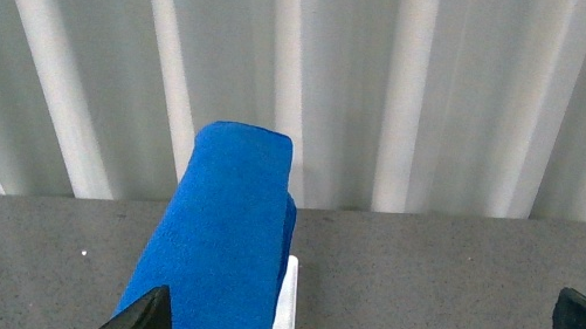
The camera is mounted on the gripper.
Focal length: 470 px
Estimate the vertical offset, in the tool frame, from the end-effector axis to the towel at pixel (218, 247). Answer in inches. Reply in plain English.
Shift 4.7 inches down.
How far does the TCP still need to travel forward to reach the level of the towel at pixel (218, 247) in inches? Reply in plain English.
The towel at pixel (218, 247) is 7.6 inches ahead.
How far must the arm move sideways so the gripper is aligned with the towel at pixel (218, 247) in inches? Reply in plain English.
About 3.0 inches to the left, I think.
